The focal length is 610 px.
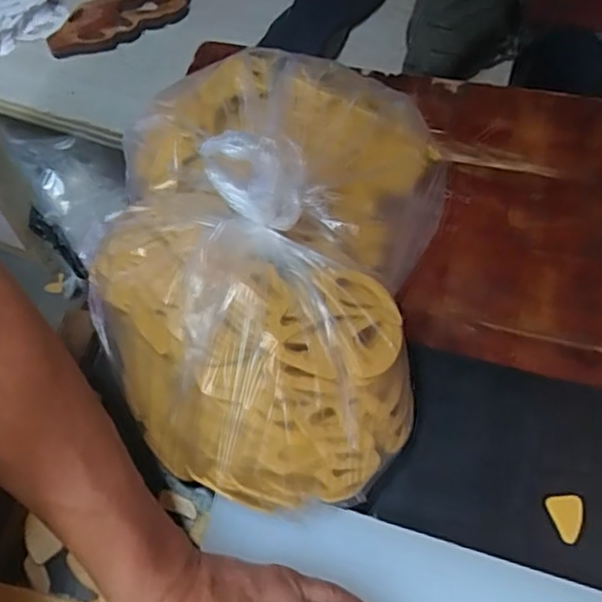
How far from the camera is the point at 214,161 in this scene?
429mm

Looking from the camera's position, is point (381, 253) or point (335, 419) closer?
point (335, 419)

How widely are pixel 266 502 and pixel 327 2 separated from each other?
71.1 cm

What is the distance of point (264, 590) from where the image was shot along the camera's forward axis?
394mm

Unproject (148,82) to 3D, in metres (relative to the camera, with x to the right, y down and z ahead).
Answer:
(-0.213, -0.306, 0.809)

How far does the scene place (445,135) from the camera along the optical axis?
0.625m

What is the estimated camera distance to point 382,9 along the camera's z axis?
3.017 ft

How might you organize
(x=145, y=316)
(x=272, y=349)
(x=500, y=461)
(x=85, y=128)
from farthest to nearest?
(x=85, y=128), (x=500, y=461), (x=145, y=316), (x=272, y=349)

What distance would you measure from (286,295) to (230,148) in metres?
0.107

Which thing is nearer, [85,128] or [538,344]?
[538,344]

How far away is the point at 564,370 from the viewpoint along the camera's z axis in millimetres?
522

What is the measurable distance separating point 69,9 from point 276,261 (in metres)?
0.730

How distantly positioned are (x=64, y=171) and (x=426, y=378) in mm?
898

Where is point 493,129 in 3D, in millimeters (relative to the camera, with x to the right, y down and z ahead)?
(197, -179, 634)

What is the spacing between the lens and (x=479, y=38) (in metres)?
0.743

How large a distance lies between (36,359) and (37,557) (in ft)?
0.686

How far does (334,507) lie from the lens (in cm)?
45.1

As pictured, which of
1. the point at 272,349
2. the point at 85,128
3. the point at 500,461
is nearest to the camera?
the point at 272,349

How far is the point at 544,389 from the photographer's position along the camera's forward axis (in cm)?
51.4

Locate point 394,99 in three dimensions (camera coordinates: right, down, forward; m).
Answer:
(0.085, -0.185, 0.551)

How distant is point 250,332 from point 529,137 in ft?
1.225

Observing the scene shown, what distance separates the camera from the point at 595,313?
0.545m

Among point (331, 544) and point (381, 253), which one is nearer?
point (331, 544)
